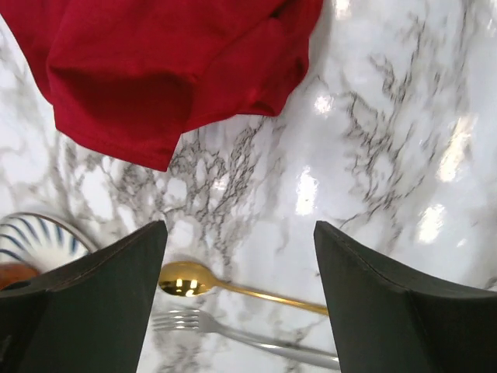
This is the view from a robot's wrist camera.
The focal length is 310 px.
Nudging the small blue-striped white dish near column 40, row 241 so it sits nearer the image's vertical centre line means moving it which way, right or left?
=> Right
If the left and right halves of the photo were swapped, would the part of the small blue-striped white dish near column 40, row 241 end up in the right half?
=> Yes
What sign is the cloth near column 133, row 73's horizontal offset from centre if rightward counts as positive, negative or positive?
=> Negative
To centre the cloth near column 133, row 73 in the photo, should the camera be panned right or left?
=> Left
